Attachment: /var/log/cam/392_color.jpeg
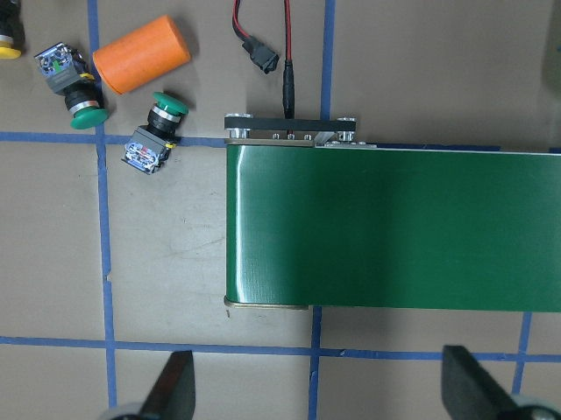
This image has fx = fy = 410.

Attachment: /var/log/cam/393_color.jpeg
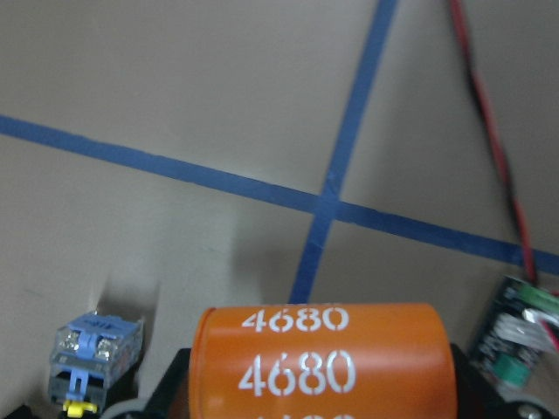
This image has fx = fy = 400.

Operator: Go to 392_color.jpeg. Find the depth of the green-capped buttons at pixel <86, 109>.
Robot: 40.0 centimeters.
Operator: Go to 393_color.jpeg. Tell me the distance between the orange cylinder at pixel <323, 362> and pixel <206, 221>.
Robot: 12.1 centimeters.
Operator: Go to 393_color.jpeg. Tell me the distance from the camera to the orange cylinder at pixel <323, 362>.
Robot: 11.1 centimeters.
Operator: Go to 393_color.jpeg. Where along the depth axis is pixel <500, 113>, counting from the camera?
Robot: 19.8 centimeters.
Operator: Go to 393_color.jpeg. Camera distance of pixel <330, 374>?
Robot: 10.9 centimeters.
